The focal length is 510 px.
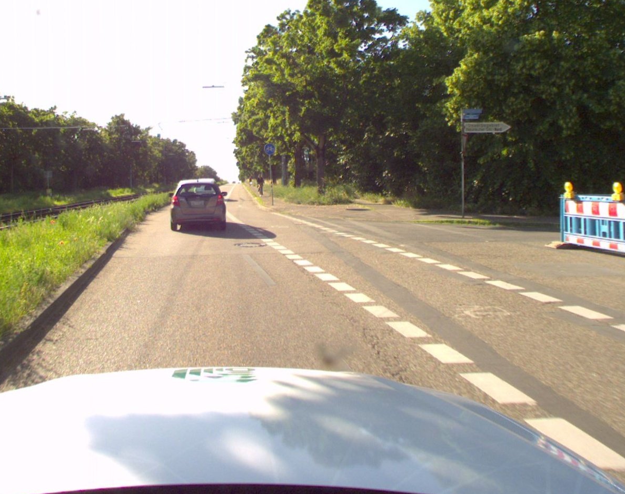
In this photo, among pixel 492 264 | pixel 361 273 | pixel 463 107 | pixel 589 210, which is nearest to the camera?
pixel 361 273

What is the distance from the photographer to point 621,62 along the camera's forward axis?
64.5ft

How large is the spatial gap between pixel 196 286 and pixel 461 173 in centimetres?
1683

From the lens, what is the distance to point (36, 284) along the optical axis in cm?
570

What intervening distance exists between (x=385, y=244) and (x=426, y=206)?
10.9 meters

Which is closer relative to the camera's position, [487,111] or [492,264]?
[492,264]

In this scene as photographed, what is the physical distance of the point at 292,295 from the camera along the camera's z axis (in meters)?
6.66

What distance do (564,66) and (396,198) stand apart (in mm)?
8906

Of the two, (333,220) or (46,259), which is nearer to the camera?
(46,259)

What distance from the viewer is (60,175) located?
68.4 metres

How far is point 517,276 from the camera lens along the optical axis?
27.6ft

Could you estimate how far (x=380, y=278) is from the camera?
783 cm

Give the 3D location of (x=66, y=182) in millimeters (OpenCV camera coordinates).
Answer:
(-37935, -9353, 72471)

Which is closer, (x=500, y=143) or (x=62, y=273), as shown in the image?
(x=62, y=273)

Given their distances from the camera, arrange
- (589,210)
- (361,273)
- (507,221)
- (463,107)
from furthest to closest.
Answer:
1. (463,107)
2. (507,221)
3. (589,210)
4. (361,273)

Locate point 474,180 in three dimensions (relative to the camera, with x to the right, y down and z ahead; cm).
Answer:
(616, -270, 2190)

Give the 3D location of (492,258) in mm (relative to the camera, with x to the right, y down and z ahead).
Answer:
(3025, 146, 9961)

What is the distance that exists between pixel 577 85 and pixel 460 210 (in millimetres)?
5676

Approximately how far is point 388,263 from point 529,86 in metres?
13.9

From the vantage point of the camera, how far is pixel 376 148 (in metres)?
27.1

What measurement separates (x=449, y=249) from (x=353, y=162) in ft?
86.5

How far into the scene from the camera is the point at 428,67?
2820 centimetres

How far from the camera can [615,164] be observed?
19.3m
